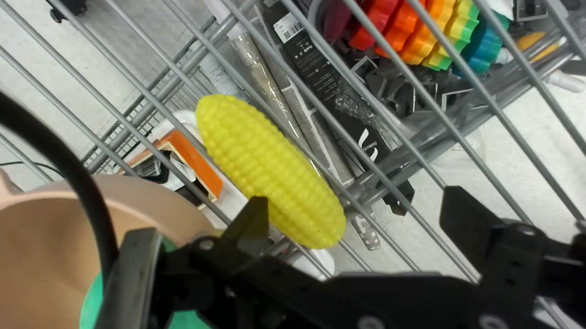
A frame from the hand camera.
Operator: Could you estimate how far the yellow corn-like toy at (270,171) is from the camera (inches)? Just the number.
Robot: 5.8
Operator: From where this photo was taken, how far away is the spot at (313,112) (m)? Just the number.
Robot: 0.691
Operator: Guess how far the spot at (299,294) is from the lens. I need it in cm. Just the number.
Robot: 8.1
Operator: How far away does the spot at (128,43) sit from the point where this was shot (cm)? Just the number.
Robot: 84.8
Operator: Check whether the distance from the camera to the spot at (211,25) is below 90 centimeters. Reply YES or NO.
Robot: YES
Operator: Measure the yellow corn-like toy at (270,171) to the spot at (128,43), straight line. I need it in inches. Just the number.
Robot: 34.1
